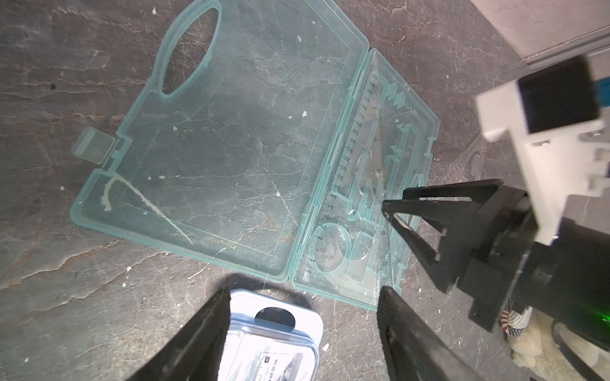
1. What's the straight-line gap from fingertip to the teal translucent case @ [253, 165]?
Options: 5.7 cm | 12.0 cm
12.0 cm
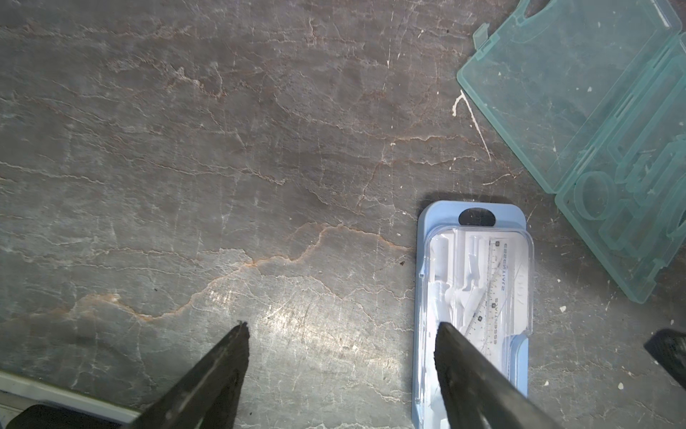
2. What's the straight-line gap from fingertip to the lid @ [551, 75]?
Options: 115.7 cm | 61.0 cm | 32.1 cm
32.1 cm
